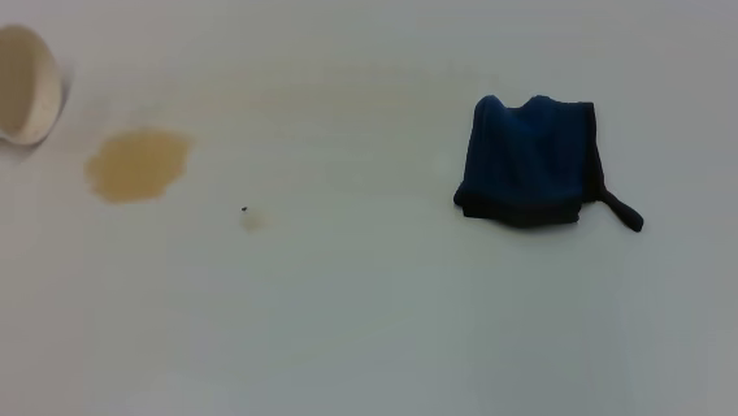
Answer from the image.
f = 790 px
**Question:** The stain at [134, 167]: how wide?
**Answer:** 7.6 centimeters, roughly.

